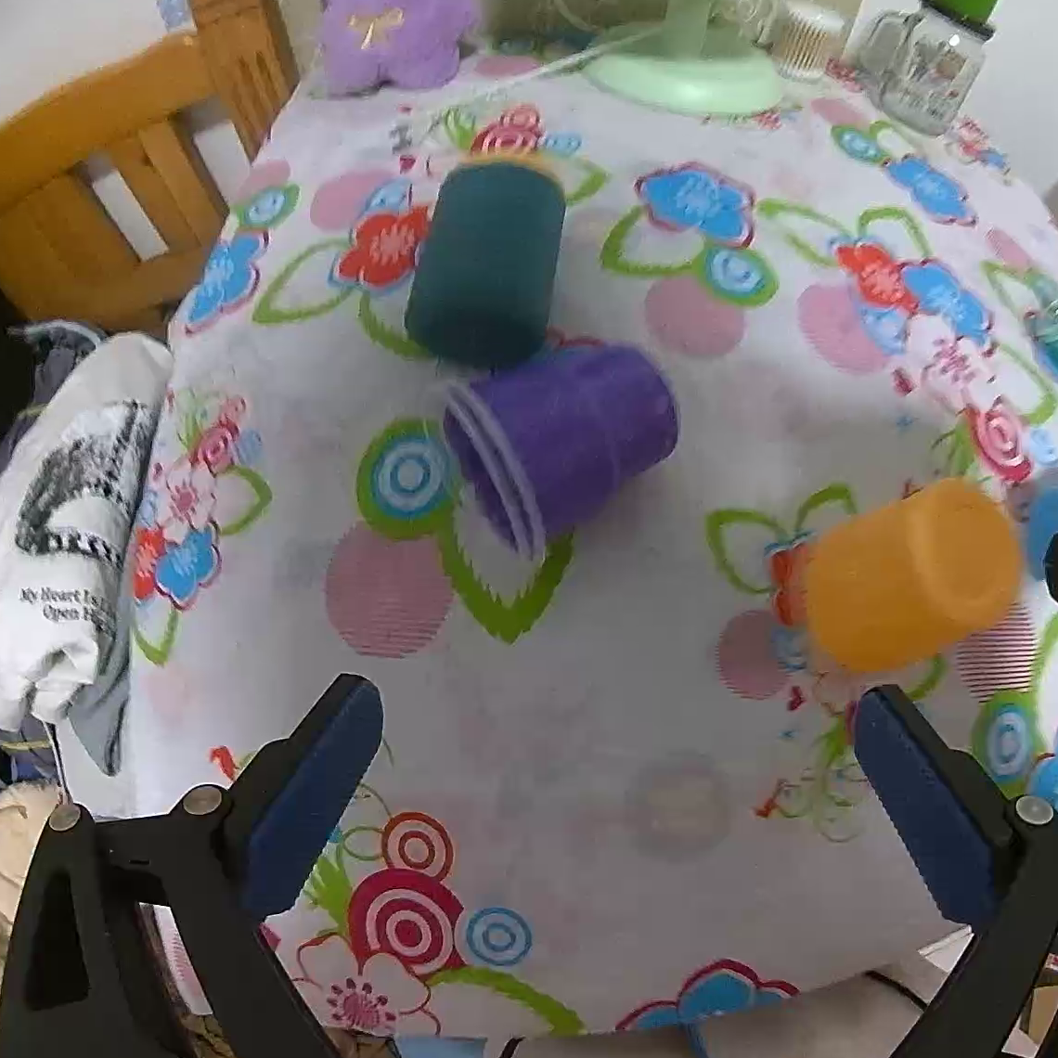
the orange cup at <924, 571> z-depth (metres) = 0.159
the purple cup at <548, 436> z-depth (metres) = 0.184
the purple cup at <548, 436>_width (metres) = 0.057
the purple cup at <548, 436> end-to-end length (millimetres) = 88
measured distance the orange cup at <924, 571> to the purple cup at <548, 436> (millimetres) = 128
